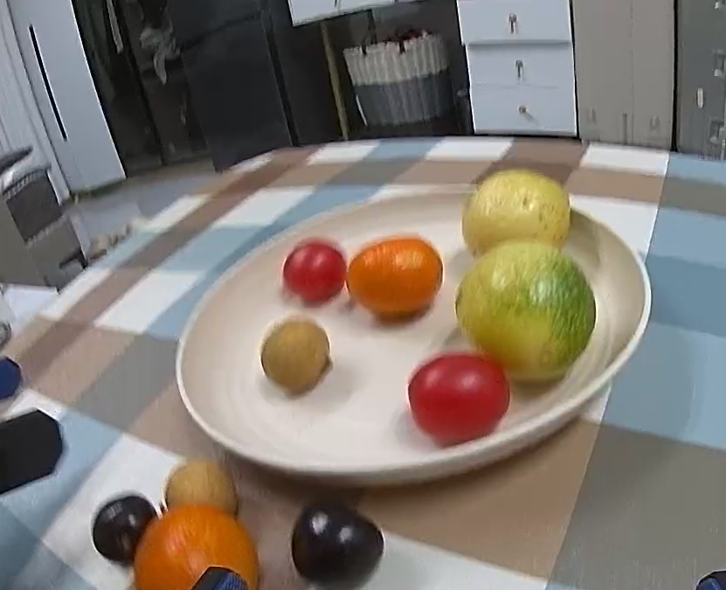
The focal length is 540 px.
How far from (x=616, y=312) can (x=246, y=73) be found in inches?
85.99

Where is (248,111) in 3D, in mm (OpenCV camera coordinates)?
(-510, -802, 2191)

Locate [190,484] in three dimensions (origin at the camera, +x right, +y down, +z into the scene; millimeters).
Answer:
(-60, 60, 167)

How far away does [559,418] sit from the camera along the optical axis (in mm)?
150

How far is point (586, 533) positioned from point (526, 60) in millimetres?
1733

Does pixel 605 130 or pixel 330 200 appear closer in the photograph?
pixel 330 200

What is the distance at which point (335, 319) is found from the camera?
26.5 cm

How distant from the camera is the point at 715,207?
30.2 cm

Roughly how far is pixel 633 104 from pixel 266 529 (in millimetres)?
1723

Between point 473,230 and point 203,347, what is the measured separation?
0.136 metres

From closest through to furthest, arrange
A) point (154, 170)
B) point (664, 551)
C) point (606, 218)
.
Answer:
point (664, 551)
point (606, 218)
point (154, 170)

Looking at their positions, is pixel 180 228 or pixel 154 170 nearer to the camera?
pixel 180 228

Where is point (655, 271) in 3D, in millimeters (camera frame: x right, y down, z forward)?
(149, -18, 250)

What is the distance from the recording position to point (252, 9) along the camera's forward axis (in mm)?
1891

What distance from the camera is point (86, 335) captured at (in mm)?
354

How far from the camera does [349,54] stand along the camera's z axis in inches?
74.11

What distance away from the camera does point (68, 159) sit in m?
3.155

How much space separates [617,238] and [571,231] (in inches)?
1.21

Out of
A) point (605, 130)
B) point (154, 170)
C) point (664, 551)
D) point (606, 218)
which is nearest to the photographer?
point (664, 551)

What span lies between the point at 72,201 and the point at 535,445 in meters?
3.893

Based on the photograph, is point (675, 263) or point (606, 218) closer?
point (675, 263)

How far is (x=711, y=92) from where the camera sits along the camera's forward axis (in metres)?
1.285

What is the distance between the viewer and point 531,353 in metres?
0.171
